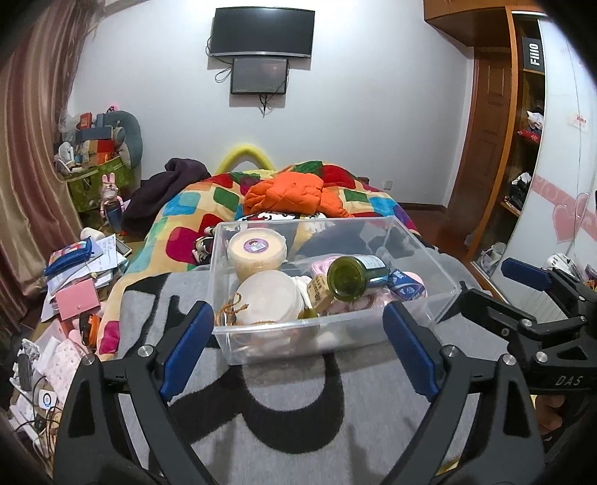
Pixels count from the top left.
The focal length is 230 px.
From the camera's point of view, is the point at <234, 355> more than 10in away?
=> No.
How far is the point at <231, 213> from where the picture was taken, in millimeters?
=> Roughly 819mm from the viewpoint.
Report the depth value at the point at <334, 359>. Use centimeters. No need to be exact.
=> Roughly 22cm.
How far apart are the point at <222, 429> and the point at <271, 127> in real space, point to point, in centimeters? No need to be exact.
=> Close to 180cm.
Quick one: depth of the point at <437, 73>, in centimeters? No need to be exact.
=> I'd estimate 144cm.
